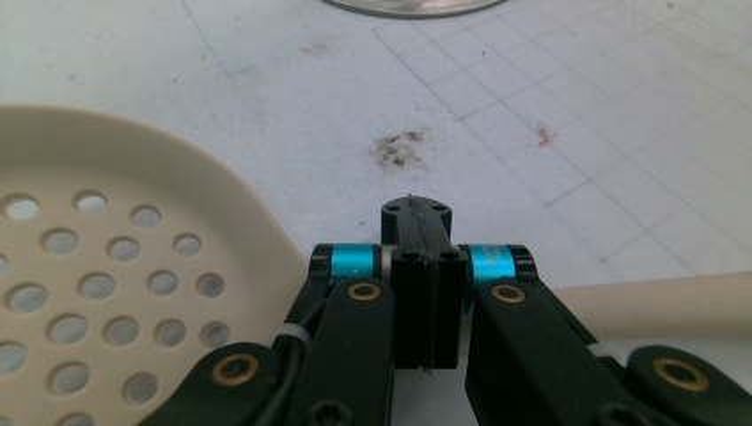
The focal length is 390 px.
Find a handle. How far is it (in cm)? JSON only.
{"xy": [665, 297], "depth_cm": 9.5}
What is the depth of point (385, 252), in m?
0.076
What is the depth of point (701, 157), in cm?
13.7
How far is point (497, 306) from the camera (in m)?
0.064
